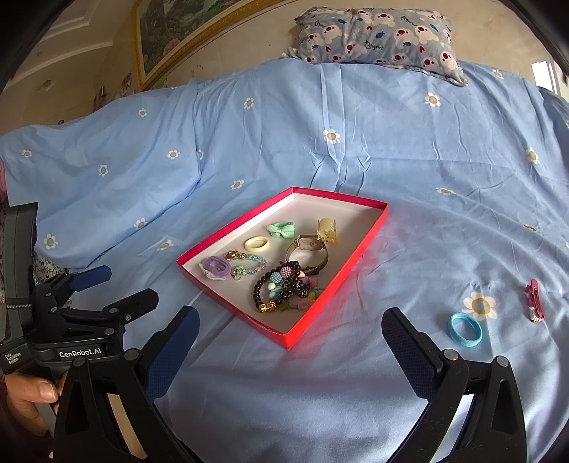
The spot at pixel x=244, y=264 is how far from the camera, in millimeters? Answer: ~303 mm
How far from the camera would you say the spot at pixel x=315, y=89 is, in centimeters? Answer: ~52.2 cm
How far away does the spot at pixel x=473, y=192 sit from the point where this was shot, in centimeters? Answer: ~33.7 cm
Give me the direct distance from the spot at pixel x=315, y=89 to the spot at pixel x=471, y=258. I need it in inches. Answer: ~23.1 in
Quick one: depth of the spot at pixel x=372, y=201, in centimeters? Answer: ~35.9 cm
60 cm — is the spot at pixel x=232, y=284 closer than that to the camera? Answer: Yes
